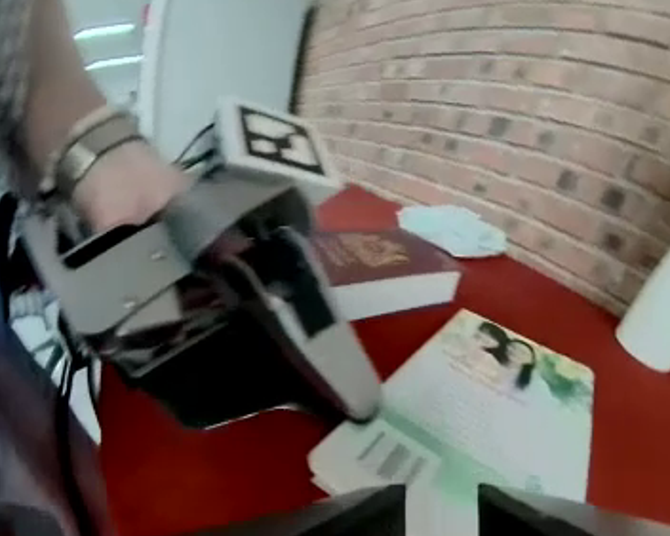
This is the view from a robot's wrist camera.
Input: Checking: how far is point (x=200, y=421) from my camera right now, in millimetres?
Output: 141 mm
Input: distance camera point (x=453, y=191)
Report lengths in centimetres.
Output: 61.3 cm
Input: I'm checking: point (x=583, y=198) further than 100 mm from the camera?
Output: yes
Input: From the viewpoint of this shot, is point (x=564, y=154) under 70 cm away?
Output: yes
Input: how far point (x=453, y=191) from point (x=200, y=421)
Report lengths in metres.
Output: 0.626 m
